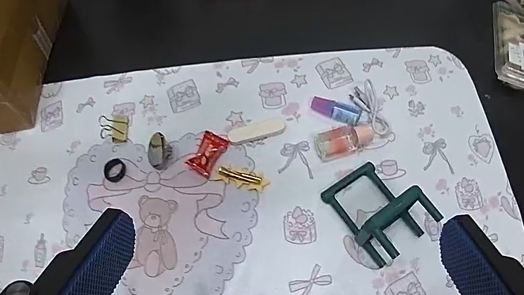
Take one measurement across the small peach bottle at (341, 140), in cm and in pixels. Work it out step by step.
Actual span ≈ 6.4 cm
Endpoints: (317, 148), (374, 131)
Apparent span = √((374 − 317)² + (148 − 131)²) = 59 px
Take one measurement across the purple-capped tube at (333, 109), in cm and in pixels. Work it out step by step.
Actual span ≈ 6.0 cm
Endpoints: (310, 104), (362, 117)
Apparent span = √((362 − 310)² + (117 − 104)²) = 54 px
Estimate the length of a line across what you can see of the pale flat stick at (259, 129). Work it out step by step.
Actual span ≈ 6.6 cm
Endpoints: (227, 138), (286, 123)
Apparent span = √((286 − 227)² + (138 − 123)²) = 61 px
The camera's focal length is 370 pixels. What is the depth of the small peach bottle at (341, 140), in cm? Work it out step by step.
Depth = focal length × actual span / apparent span = 370 × 6.4 / 59 = 40.1 cm
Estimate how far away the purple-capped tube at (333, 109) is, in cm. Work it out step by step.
Depth = focal length × actual span / apparent span = 370 × 6.0 / 54 = 41.1 cm
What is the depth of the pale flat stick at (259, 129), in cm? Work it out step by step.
Depth = focal length × actual span / apparent span = 370 × 6.6 / 61 = 40.0 cm
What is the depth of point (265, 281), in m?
0.325
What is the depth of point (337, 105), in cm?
40.5
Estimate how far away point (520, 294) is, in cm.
6.7
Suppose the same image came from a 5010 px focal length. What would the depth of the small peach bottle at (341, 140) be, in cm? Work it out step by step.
Depth = focal length × actual span / apparent span = 5010 × 6.4 / 59 = 543.5 cm
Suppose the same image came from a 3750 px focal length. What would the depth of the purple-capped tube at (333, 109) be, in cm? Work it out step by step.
Depth = focal length × actual span / apparent span = 3750 × 6.0 / 54 = 416.7 cm
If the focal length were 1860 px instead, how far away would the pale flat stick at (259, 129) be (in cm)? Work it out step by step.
Depth = focal length × actual span / apparent span = 1860 × 6.6 / 61 = 201.2 cm
